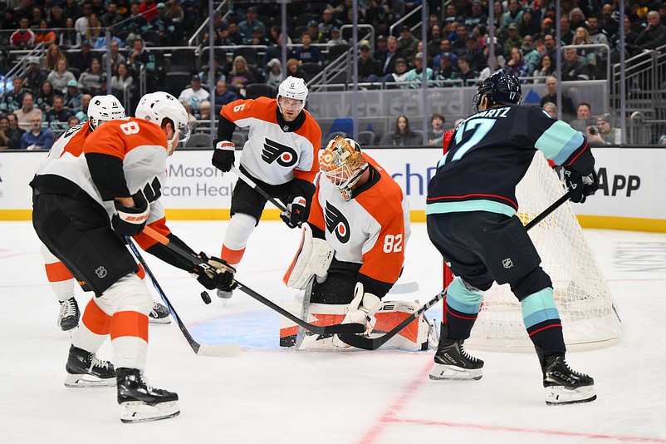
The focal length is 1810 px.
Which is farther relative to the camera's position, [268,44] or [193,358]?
[268,44]

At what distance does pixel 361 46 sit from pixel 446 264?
1104 centimetres

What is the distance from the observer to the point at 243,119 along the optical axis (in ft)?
30.8

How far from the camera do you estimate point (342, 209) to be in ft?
22.8

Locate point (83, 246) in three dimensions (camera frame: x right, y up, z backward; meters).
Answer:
(-0.71, -0.07, -5.10)

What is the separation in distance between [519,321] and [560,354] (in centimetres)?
169

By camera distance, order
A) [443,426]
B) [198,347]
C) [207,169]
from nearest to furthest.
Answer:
[443,426] < [198,347] < [207,169]

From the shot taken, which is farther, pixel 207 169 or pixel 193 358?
pixel 207 169

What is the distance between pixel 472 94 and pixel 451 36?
1.98 meters

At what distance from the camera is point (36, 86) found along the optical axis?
59.9 feet

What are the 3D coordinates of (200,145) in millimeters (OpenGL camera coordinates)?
(-1244, 713, -16953)

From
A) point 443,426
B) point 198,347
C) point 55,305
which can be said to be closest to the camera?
point 443,426

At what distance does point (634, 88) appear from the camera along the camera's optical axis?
15.3m

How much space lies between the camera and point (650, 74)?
50.6ft

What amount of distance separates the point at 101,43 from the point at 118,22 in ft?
17.4

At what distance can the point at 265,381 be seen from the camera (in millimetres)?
6004

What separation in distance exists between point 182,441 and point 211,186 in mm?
12064

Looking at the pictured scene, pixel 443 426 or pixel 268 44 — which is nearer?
pixel 443 426

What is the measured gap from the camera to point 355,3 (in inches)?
662

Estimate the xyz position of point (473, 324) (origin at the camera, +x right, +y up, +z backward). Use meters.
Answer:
(0.51, -0.37, -6.52)

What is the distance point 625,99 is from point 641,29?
131 centimetres

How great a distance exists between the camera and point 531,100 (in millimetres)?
15773

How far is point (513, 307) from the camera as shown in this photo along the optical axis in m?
7.10
